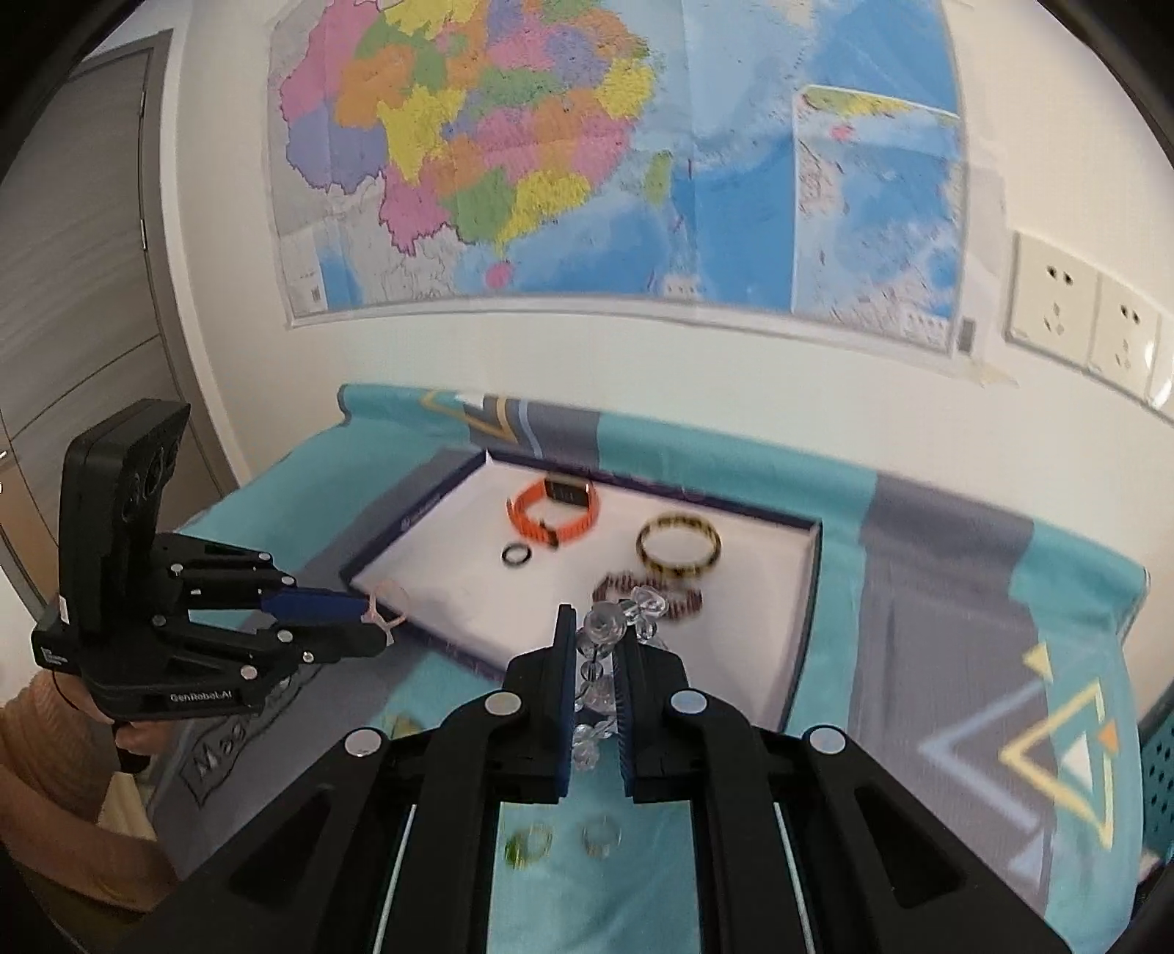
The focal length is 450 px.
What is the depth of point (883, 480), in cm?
31.2
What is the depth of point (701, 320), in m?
0.34
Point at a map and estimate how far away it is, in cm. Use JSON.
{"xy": [772, 157], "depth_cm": 23.3}
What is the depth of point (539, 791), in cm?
6.6
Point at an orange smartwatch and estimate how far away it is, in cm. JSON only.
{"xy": [569, 492], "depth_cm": 36.4}
